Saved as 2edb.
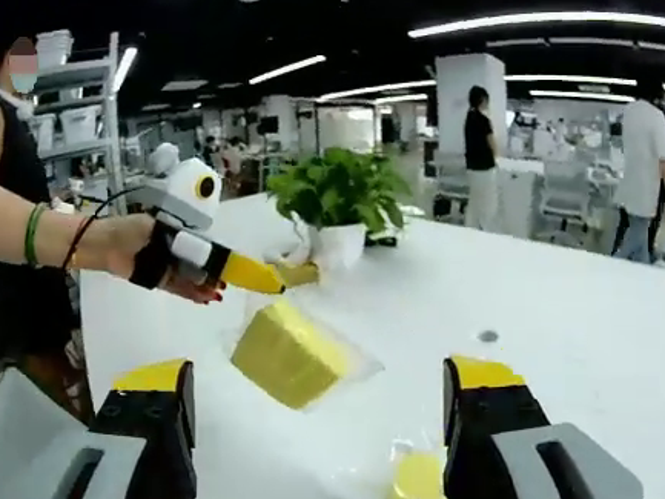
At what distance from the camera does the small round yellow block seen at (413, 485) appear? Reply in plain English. Looks like 10 inches.
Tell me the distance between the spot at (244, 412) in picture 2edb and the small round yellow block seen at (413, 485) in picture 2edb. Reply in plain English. Roughly 10 inches in a straight line.
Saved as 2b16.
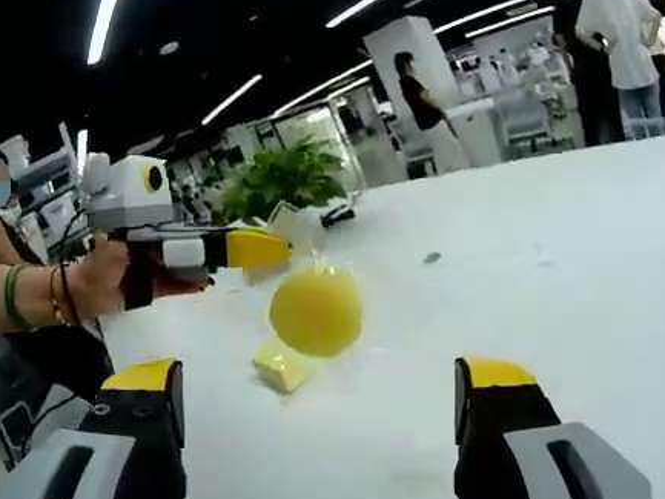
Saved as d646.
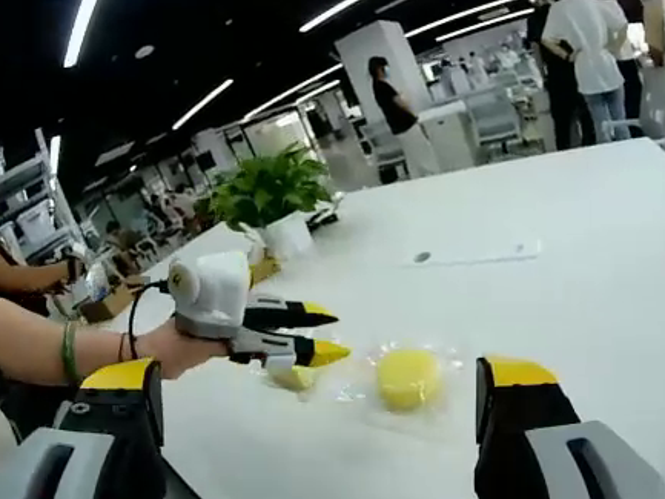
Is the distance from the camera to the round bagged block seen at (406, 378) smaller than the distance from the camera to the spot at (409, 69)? yes
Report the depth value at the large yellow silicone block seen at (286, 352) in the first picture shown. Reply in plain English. Close to 9 inches.
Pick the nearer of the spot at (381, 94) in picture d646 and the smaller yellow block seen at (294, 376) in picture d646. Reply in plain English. The smaller yellow block seen at (294, 376) in picture d646, I think.
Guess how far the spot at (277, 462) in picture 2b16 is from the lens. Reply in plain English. Looks like 13 inches.
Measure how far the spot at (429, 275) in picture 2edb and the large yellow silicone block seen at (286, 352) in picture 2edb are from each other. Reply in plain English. approx 24 inches
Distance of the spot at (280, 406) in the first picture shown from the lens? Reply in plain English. The camera is 17 inches from the spot at (280, 406) in the first picture shown.
